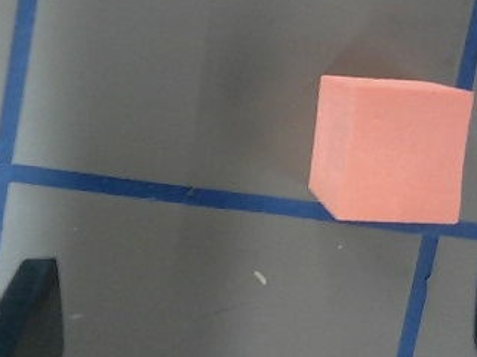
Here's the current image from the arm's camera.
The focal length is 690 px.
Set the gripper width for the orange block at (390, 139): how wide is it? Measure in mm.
It's about 76 mm across.
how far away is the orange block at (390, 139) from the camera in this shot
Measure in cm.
31.9 cm or so.
